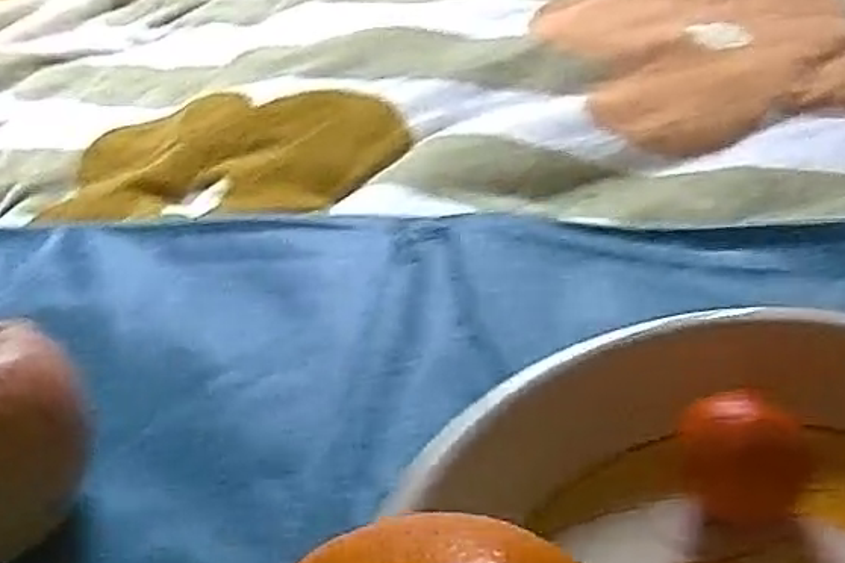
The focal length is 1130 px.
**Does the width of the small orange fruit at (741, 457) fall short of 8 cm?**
Yep

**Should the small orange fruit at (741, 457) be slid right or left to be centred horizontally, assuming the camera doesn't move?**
Left

